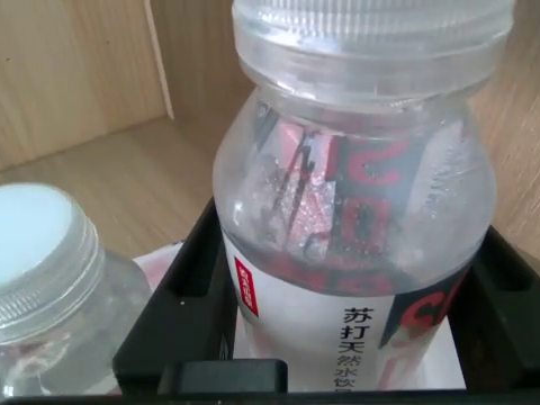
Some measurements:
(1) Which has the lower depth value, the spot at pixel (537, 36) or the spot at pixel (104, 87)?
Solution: the spot at pixel (537, 36)
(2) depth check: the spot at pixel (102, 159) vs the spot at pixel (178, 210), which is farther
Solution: the spot at pixel (102, 159)
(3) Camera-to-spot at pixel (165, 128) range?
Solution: about 16.7 inches
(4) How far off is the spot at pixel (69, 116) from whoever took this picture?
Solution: about 15.8 inches
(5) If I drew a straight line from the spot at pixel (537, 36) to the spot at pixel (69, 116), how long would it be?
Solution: about 16.8 inches
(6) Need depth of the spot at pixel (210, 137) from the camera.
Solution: about 16.1 inches
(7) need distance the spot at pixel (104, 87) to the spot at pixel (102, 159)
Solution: about 3.3 inches
